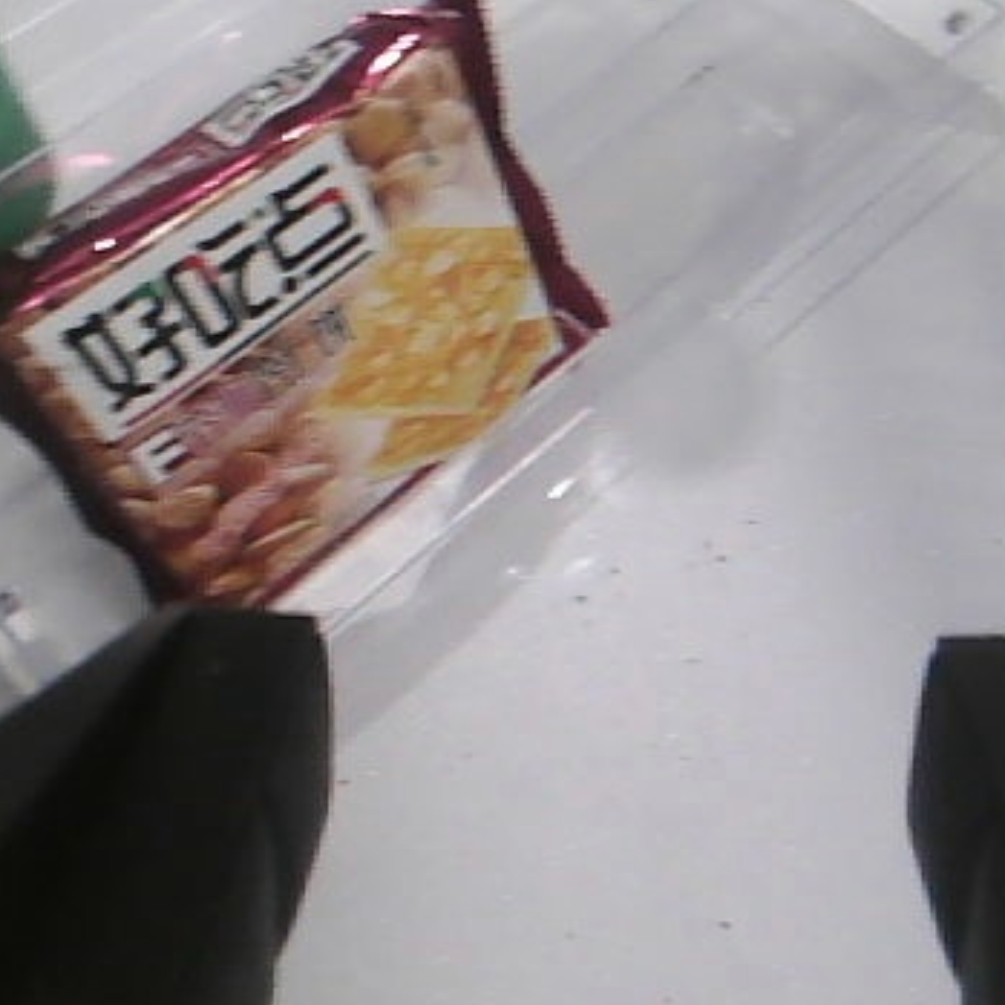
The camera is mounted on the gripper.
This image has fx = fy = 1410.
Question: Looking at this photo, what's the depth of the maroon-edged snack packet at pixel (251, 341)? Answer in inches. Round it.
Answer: about 13 in

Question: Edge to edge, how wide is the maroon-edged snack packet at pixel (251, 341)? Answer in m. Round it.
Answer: about 0.14 m

